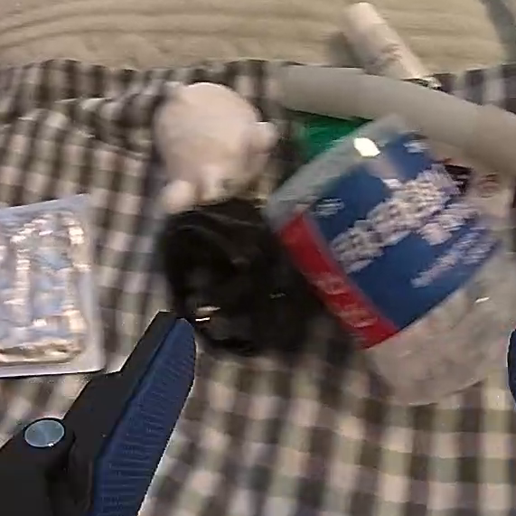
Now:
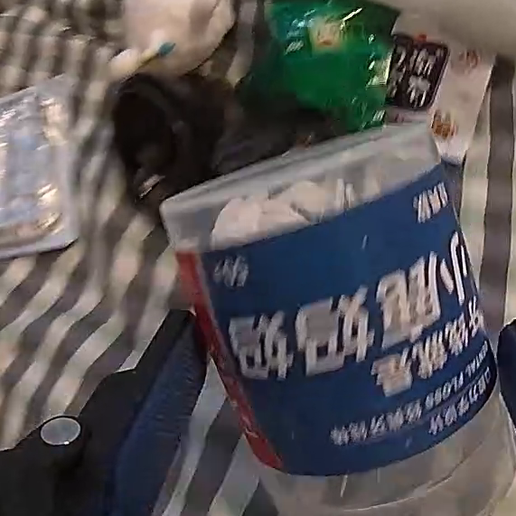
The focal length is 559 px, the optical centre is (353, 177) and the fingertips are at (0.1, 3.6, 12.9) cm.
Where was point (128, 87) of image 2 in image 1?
[182, 222]
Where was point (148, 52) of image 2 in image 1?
[205, 189]
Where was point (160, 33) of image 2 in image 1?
[215, 169]
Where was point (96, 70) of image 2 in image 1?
[125, 182]
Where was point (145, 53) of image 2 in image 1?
[202, 190]
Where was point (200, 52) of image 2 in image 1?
[246, 182]
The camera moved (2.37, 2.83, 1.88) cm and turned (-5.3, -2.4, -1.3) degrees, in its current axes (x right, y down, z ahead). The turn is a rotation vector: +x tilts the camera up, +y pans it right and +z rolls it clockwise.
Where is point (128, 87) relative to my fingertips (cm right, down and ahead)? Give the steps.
In image 1: (182, 222)
Lens distortion: too large to triangulate
Estimated depth ≈ 19.3 cm
Right of the camera ≈ -8.3 cm
Down from the camera ≈ -3.3 cm
Offset = (right, down, depth) - fingertips = (-8.3, -3.3, 19.3) - (0.1, 3.6, 12.9) = (-8.4, -6.9, 6.4) cm
Between the fingers? no
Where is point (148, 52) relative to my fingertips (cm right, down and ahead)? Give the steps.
In image 1: (205, 189)
Lens distortion: too large to triangulate
Estimated depth ≈ 20.3 cm
Right of the camera ≈ -8.0 cm
Down from the camera ≈ -4.8 cm
Offset = (right, down, depth) - fingertips = (-8.0, -4.8, 20.3) - (0.1, 3.6, 12.9) = (-8.1, -8.4, 7.4) cm
Between the fingers? no
